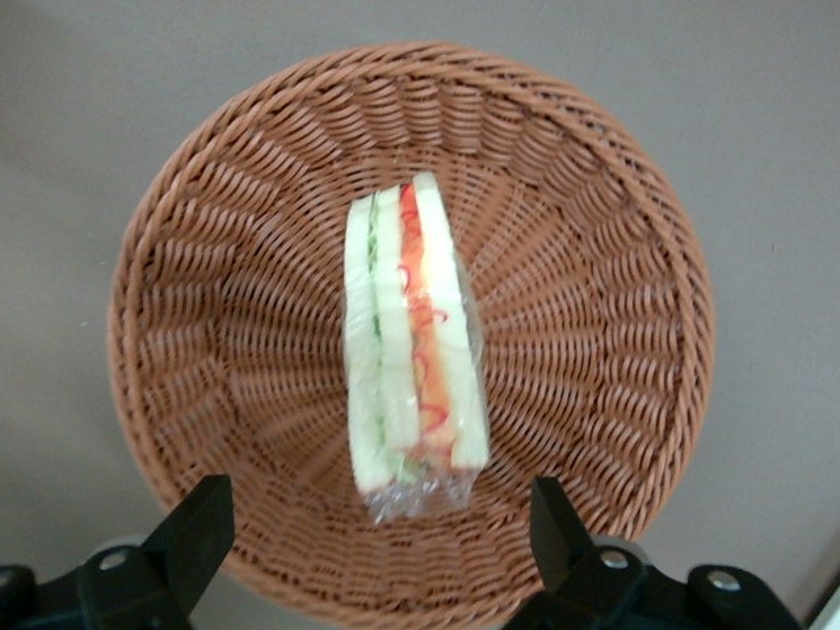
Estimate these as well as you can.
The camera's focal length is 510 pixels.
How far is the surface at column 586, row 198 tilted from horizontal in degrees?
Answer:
about 66 deg
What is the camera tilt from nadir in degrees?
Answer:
about 8 deg
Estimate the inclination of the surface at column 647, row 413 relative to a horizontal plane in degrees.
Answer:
about 61 deg
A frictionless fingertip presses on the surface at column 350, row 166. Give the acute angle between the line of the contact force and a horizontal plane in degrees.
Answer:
about 87 deg
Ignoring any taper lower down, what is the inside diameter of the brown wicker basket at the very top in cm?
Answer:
about 27 centimeters
